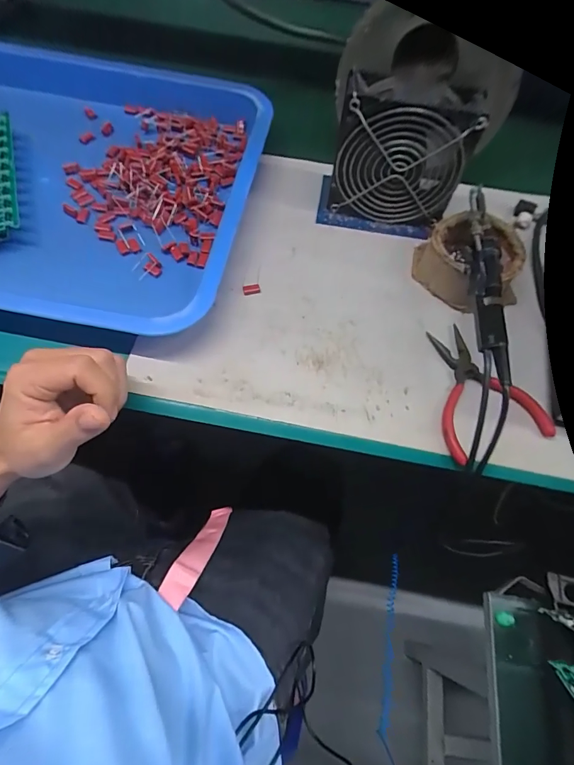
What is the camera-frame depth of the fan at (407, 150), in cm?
39.1
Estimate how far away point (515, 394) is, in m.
0.339
